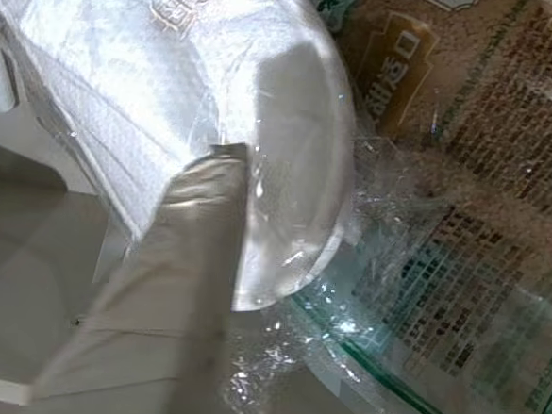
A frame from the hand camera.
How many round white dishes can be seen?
There is one round white dish.

How long would a straight line from the surface at [3, 318] to the surface at [498, 91] be? Report lengths in centimeters. Round it.
around 26 cm

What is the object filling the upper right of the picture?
Brown printed packaging

Distance between the brown-and-green packet seen at [502, 97] and the surface at [271, 72] please
Report lengths in centimeters. Round it.
around 9 cm

Where along the depth axis is the brown-and-green packet seen at [502, 97], counting from the camera? Report lengths in centimeters. Round it.
around 23 cm

What depth does the camera see the surface at [395, 275] at? Report lengths in centimeters. Round it.
around 25 cm

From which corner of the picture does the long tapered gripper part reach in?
It reaches in from the bottom-left corner.

